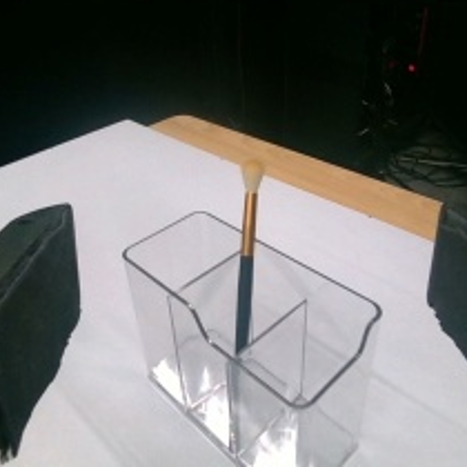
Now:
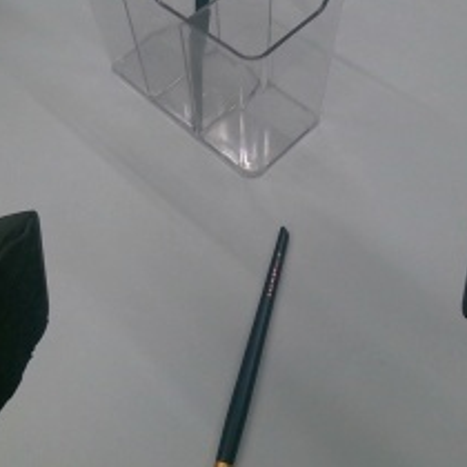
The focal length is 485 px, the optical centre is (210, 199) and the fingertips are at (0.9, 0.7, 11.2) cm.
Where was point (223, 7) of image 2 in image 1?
[264, 344]
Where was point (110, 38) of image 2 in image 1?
[150, 346]
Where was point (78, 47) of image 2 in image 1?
[117, 350]
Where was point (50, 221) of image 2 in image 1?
out of view
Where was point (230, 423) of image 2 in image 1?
out of view
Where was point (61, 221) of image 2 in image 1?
out of view
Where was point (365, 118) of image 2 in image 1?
[405, 441]
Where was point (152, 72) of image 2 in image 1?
[189, 383]
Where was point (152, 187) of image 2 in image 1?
out of view
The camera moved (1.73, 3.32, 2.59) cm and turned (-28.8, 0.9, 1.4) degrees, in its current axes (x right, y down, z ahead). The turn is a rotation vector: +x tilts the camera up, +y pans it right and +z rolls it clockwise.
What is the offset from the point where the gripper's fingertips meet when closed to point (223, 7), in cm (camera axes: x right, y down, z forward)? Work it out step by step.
Match in image 1: (264, 344)
Lens distortion: small
Without the rotation = (264, 344) rotated by (28.8, -0.9, -1.4) degrees = (256, 93)
Parallax in y = 93 - 7 = 86 px
Pixels from centre = 93 - 199 = -106 px
Depth = (focal length * move down - pixels from centre * move ahead) / parallax = (485 * 3.32 - (-106) * 2.59) / 86 = (1610.2 - (-274.54)) / 86 = 1884.74 / 86 = 21.9 cm
Right of the camera = (x - centre x) * depth / focal length = (223 - 210) * 21.9 / 485 = 0.6 cm
Down from the camera = (y - centre y) * depth / focal length = (7 - 199) * 21.9 / 485 = -8.7 cm
Offset = (right, down, depth) - fingertips = (0.6, -8.7, 21.9) - (0.9, 0.7, 11.2) = (-0.3, -9.4, 10.7) cm
Between the fingers? no
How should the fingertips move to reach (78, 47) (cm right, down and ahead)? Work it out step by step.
Match in image 1: (117, 350)
Lens distortion: small
Without the rotation = (117, 350) rotated by (28.8, -0.9, -1.4) degrees = (112, 103)
Parallax in y = 103 - 47 = 56 px
Pixels from centre = 103 - 199 = -96 px
Depth = (focal length * move down - pixels from centre * move ahead) / parallax = (485 * 3.32 - (-96) * 2.59) / 56 = (1610.2 - (-248.64)) / 56 = 1858.84 / 56 = 33.2 cm
Right of the camera = (x - centre x) * depth / focal length = (78 - 210) * 33.2 / 485 = -9.0 cm
Down from the camera = (y - centre y) * depth / focal length = (47 - 199) * 33.2 / 485 = -10.4 cm
Offset = (right, down, depth) - fingertips = (-9.0, -10.4, 33.2) - (0.9, 0.7, 11.2) = (-9.9, -11.1, 22.0) cm
Between the fingers? no
